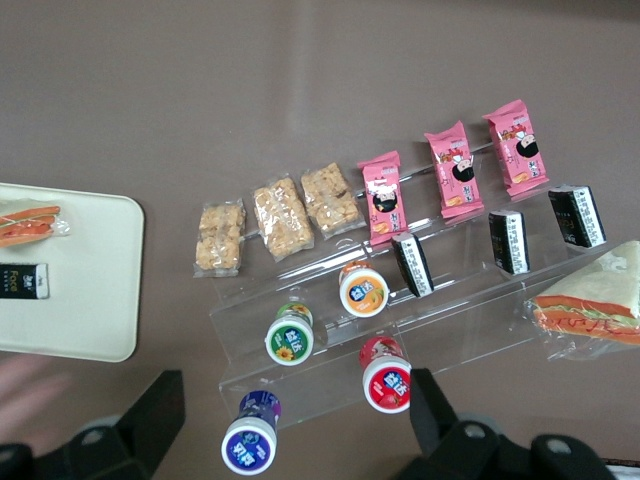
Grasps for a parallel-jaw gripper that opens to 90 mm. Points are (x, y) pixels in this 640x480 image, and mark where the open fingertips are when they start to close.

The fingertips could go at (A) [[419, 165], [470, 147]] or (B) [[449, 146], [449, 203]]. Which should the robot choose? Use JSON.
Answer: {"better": "A", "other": "too_narrow"}

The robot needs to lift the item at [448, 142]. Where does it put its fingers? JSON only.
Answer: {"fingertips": [[425, 186], [475, 177]]}

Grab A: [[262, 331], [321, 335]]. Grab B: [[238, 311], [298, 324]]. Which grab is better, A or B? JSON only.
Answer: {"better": "A", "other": "finger_hits_object"}

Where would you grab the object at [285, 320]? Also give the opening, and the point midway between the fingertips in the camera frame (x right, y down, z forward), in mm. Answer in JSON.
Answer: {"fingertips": [[262, 325], [321, 342]], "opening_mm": 75, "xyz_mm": [-40, 115, 474]}

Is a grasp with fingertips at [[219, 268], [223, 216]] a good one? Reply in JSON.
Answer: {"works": false, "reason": "too_narrow"}

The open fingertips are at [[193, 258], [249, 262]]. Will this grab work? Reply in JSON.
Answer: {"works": true}

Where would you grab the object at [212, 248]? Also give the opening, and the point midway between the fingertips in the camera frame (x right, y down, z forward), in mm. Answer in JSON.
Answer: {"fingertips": [[193, 237], [249, 239]], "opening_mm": 84, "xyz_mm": [-154, -3, 577]}

